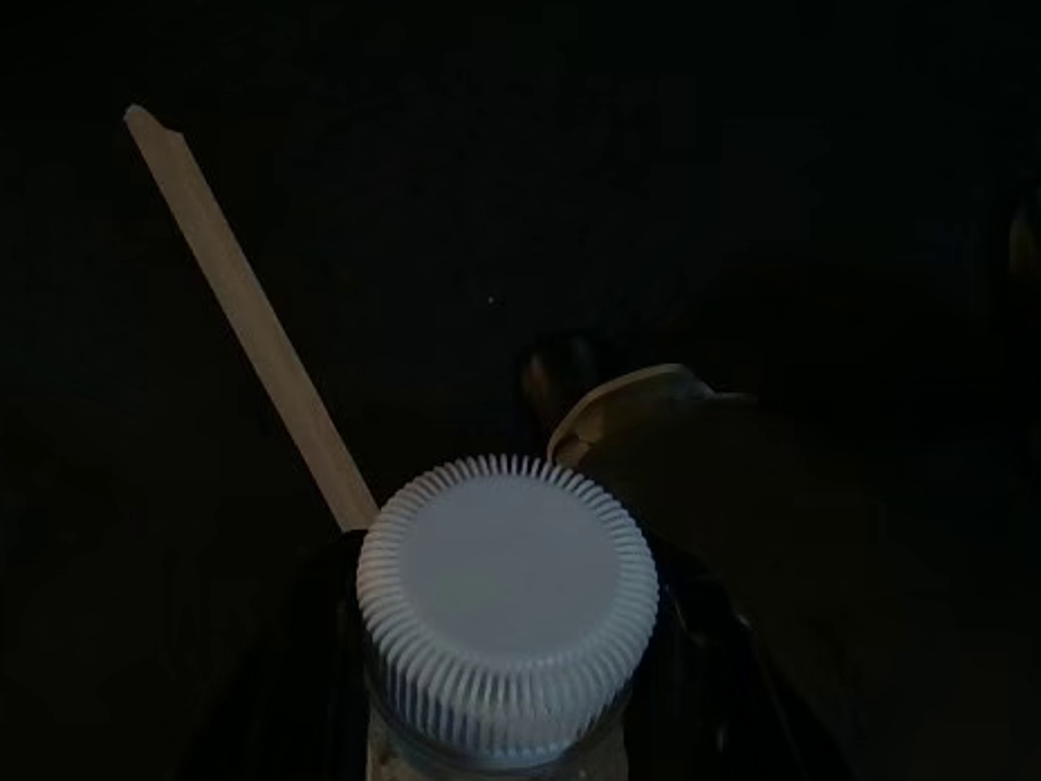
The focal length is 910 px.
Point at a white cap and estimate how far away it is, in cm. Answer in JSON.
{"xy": [508, 589], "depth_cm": 8.0}
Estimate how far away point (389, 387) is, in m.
0.579
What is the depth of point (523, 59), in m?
0.549
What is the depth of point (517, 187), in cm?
56.0
